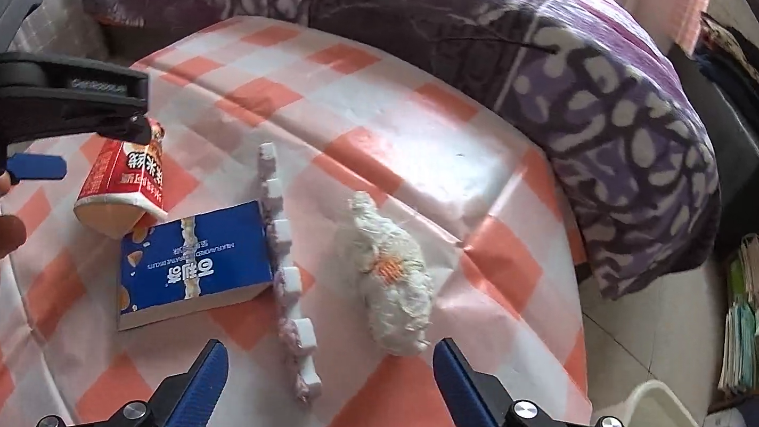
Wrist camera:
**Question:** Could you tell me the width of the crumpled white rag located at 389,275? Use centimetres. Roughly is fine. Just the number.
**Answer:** 3

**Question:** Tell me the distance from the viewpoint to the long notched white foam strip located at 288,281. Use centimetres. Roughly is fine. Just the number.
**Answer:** 16

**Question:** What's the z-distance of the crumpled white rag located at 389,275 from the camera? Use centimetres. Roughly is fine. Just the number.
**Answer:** 15

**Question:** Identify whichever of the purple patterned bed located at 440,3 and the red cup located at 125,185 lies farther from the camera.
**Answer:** purple patterned bed

